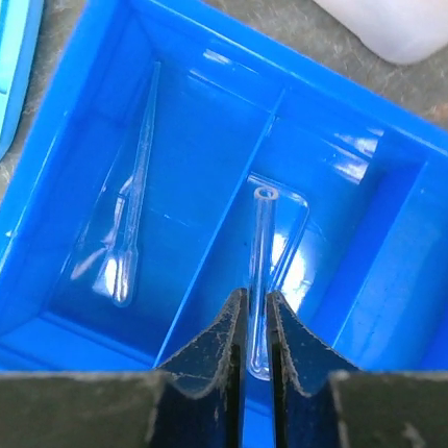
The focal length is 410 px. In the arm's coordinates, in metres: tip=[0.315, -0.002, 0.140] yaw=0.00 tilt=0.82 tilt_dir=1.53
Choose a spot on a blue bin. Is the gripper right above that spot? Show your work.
Blue bin: pixel (424, 255)
Where the gripper would land: (250, 266)
Offset right in the picture ~ 0.118 m
Offset up in the picture ~ 0.005 m
Picture right, in the arm's axes = (cos(yaw), sin(yaw)) = (cos(0.00), sin(0.00)) = (1.000, 0.000)
Picture up, in the arm's axes = (-sin(yaw), cos(yaw)) = (0.000, 1.000)
Move = offset right * picture right + offset up * picture up = 0.118 * (1.000, 0.000) + 0.005 * (0.000, 1.000) = (0.118, 0.005) m
Target = tip + move = (0.315, -0.002) + (0.118, 0.005) = (0.433, 0.003) m
Length of the move = sqrt(0.118**2 + 0.005**2) = 0.118 m
Lined up (within 0.02 m)? 0.118 >= 0.02, so no
